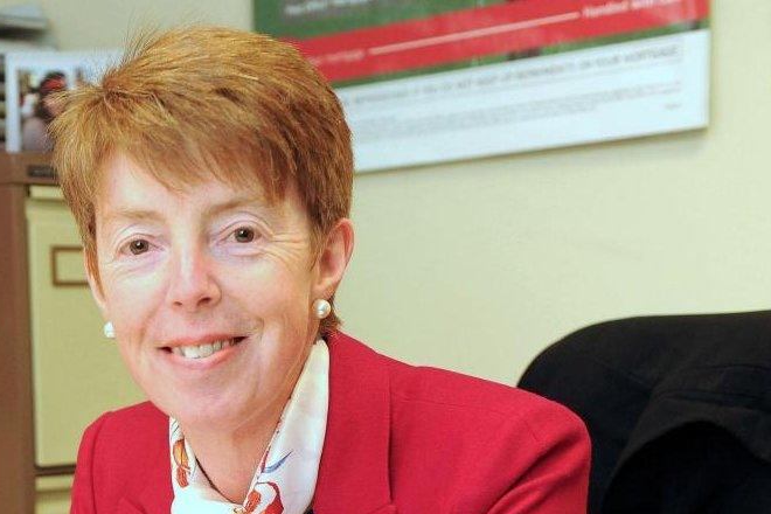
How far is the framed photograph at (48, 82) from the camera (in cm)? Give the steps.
Opposite edges: (5, 57), (121, 57)
True size: about 11.4 cm
Size in the image = 121 - 5 = 116 px
Focal length: about 2540 px
Depth = focal length * true size / size in the image = 2540 * 11.4 / 116 = 249.6 cm
